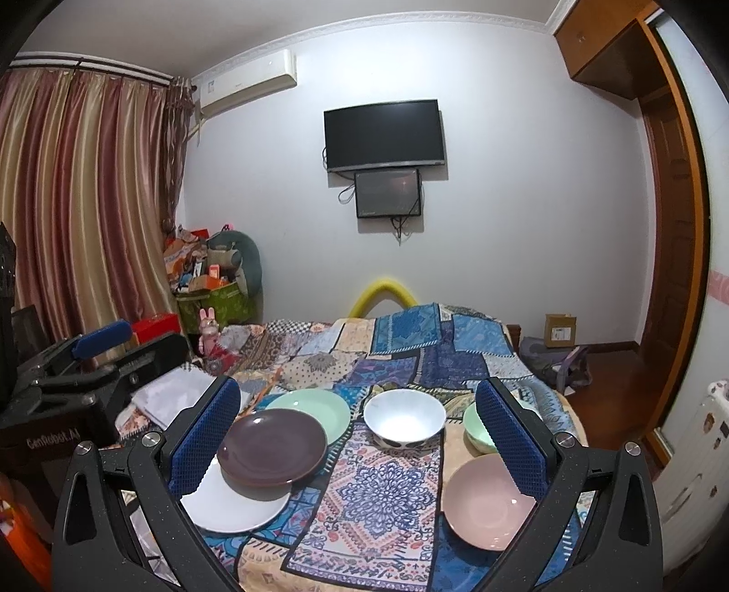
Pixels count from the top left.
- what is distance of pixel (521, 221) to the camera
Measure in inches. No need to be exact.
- Close to 59 inches.
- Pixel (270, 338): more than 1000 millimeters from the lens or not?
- yep
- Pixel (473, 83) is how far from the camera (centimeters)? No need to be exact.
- I'd estimate 129 centimeters.
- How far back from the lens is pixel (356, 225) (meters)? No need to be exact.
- I'd say 1.76 meters.
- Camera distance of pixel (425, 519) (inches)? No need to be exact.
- Roughly 11 inches.
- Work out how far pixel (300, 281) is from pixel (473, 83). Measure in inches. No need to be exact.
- About 73 inches apart.
